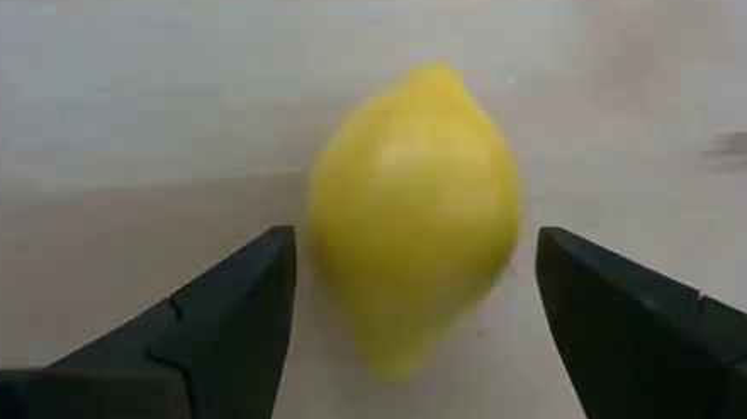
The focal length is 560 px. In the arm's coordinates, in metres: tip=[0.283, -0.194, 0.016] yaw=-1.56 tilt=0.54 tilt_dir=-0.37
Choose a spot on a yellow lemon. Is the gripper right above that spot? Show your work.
Yellow lemon: pixel (413, 241)
Going straight down, the gripper lands at: (433, 250)
Gap right in the image ≈ -0.005 m
Gap up in the image ≈ 0.001 m
Image right, in the arm's axes = (cos(yaw), sin(yaw)) = (cos(-1.56), sin(-1.56)) = (0.011, -1.000)
Image up, in the arm's axes = (-sin(yaw), cos(yaw)) = (1.000, 0.011)
Move = gap right × image right + gap up × image up = -0.005 × (0.011, -1.000) + 0.001 × (1.000, 0.011) = (0.001, 0.005) m
Target = tip + move = (0.283, -0.194) + (0.001, 0.005) = (0.284, -0.189) m
Distance to move = √(0.001² + 0.005²) = 0.005 m
Lined up (within 0.02 m)? 0.005 < 0.02, so yes
